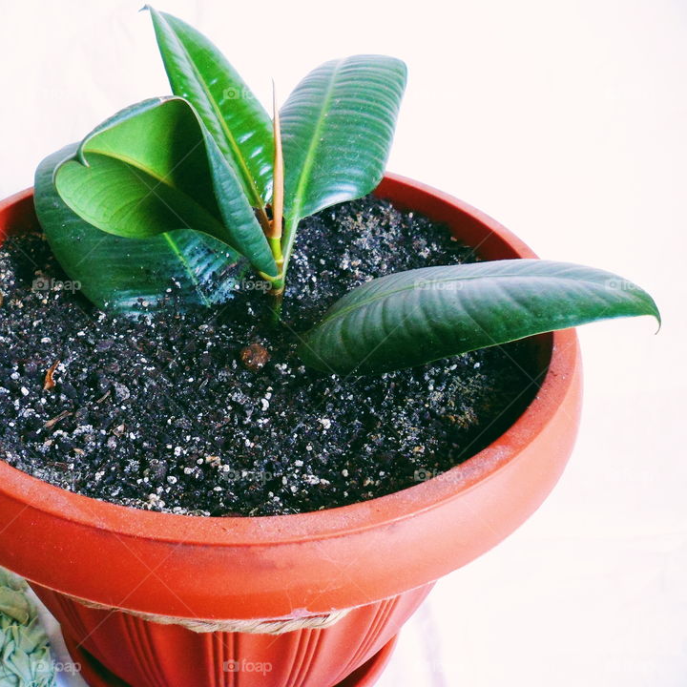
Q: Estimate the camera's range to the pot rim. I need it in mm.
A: 428mm
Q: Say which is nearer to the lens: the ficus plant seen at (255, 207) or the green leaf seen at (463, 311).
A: the green leaf
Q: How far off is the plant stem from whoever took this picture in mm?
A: 499mm
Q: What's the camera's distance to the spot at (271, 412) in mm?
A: 508mm
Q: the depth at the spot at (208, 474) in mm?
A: 486mm
